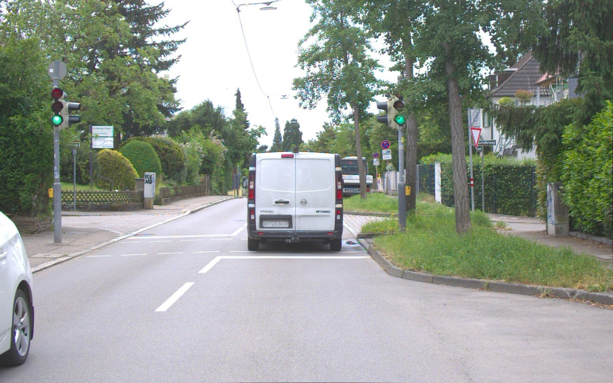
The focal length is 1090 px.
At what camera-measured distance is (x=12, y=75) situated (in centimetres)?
2662

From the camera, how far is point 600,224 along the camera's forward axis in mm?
21032

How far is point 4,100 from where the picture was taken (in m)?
26.6

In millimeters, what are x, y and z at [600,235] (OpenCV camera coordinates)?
(5797, 937, 21432)

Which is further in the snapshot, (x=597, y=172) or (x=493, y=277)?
(x=597, y=172)

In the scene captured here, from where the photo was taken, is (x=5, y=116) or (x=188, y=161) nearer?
(x=5, y=116)

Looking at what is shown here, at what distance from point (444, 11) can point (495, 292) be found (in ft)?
16.8

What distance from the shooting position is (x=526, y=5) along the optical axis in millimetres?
16348

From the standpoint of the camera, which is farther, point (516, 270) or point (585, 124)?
point (585, 124)

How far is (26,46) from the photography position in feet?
85.0

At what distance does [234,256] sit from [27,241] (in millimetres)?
11171

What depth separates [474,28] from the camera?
16.5 meters

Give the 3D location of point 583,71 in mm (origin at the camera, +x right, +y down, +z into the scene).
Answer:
(6363, -2630, 24935)

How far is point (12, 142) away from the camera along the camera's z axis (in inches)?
1039

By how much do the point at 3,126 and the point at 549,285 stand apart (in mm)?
16919

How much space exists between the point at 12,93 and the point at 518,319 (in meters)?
18.0

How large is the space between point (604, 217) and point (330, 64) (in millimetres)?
24619

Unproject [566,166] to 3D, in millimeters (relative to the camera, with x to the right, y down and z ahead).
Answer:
(5615, -456, 23405)

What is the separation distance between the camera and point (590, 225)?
21.8 meters

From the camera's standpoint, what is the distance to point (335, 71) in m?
42.3

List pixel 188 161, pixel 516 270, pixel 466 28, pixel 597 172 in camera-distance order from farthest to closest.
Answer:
pixel 188 161 > pixel 597 172 > pixel 466 28 > pixel 516 270

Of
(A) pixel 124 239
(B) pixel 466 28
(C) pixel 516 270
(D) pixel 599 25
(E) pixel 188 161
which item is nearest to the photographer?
(C) pixel 516 270

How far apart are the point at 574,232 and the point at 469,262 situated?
882 centimetres
